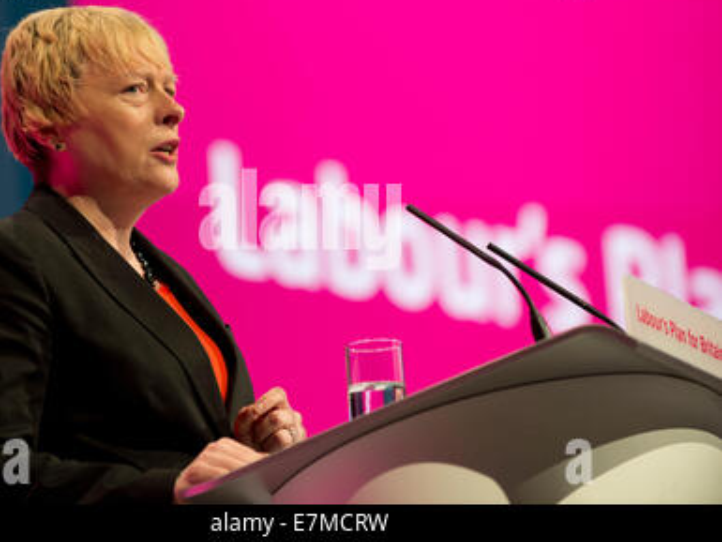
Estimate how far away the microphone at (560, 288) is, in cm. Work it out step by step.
Edges: (487, 245), (622, 329)
True span parallel to the image plane ~ 17.5 cm
Apparent span = sqrt((622 - 487)**2 + (329 - 245)**2) = 159 px
Focal length ~ 4610 px
Depth = focal length * true span / apparent span = 4610 * 17.5 / 159 = 507.4 cm
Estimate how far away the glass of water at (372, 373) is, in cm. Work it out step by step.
Edges: (367, 339), (367, 414)
True span parallel to the image plane ~ 8.5 cm
Apparent span = 414 - 339 = 75 px
Depth = focal length * true span / apparent span = 4610 * 8.5 / 75 = 522.5 cm
